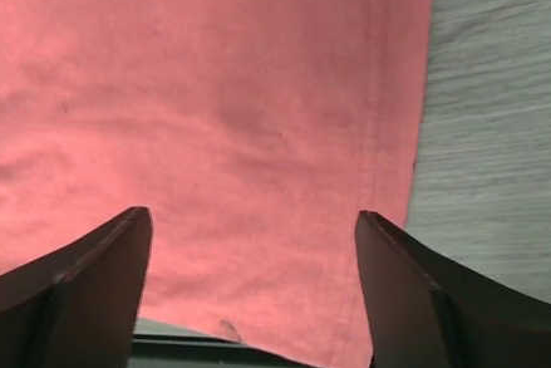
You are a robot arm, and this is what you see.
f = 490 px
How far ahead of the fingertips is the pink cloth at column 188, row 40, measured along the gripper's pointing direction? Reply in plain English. Around 8.2cm forward.
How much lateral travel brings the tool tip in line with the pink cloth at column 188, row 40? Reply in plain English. 2.6cm to the left or so.
